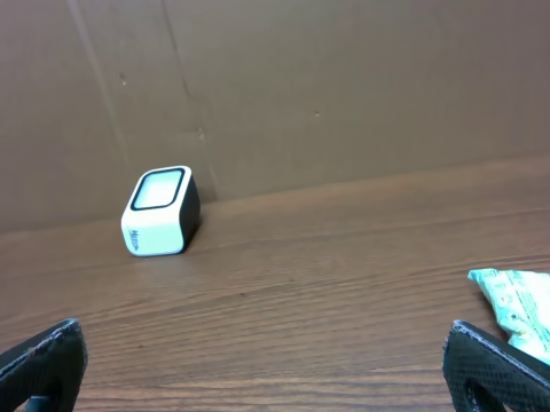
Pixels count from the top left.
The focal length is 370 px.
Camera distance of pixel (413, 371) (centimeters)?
28.9

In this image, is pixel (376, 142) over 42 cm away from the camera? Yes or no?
yes

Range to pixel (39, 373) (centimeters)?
7.5

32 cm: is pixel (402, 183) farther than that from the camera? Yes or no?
yes

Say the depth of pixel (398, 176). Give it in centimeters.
59.9

